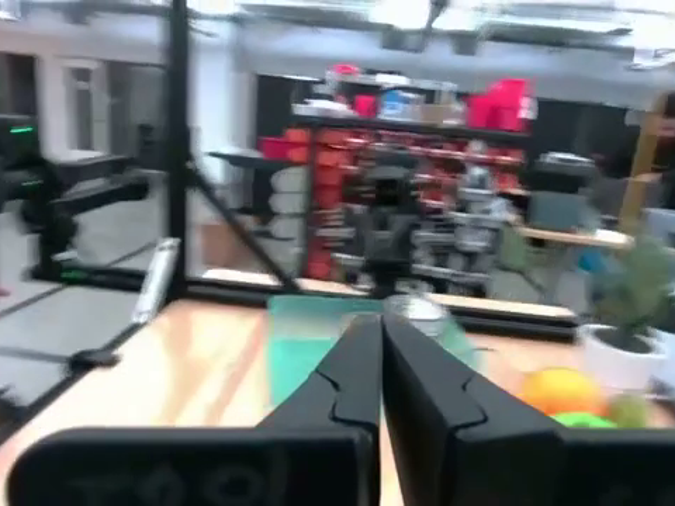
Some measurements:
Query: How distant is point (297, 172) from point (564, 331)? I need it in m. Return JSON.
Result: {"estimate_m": 2.22}
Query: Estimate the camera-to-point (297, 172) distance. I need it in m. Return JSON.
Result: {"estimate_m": 2.80}
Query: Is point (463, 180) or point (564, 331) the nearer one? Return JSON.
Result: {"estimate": "point (564, 331)"}
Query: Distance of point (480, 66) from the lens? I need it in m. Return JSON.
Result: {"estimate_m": 4.41}
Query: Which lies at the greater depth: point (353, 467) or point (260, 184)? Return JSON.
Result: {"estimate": "point (260, 184)"}
